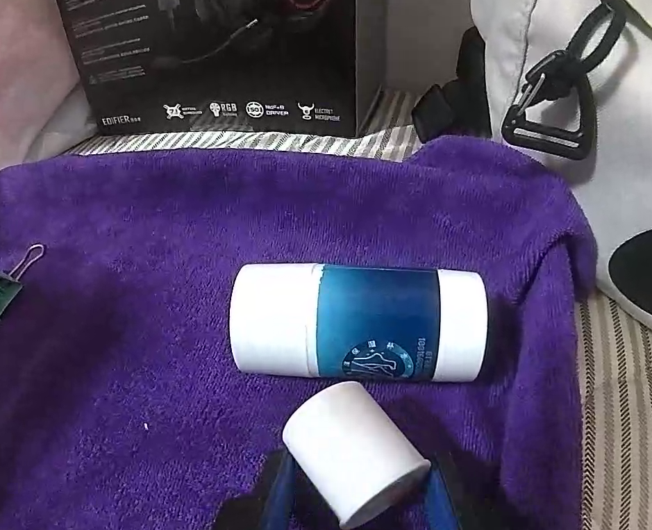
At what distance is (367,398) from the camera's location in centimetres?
11.1

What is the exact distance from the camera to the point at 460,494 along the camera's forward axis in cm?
8.4

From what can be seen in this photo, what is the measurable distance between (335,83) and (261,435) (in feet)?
0.649

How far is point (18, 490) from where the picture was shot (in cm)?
11.6

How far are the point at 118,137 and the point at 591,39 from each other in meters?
0.318

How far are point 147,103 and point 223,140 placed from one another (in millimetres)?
70

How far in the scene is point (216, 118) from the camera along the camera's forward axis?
0.905 feet

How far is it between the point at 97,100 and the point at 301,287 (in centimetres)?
27.1

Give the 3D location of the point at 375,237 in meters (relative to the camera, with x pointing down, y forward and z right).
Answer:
(-0.012, 0.174, 0.020)

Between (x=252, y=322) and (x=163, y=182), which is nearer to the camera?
(x=252, y=322)

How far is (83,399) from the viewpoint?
5.59 inches

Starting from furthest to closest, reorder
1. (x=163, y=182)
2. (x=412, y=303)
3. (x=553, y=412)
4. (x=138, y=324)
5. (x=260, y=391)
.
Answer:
(x=163, y=182) → (x=138, y=324) → (x=260, y=391) → (x=412, y=303) → (x=553, y=412)

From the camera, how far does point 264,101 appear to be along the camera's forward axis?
0.845 feet

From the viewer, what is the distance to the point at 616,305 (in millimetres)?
162

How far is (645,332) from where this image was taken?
151 mm

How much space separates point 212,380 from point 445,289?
8.5 cm

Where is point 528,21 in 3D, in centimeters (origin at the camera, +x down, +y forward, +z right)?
(-9.5, 12.7, 7.0)

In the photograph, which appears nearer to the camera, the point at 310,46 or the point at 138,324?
the point at 138,324

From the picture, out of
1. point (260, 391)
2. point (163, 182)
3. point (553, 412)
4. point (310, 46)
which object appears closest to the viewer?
point (553, 412)

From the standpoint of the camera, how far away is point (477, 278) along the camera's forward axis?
0.123 m

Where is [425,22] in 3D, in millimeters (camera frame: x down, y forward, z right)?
(-183, 273, 67)

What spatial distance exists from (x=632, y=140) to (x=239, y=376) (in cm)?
15.8

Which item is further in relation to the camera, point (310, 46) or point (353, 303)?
point (310, 46)
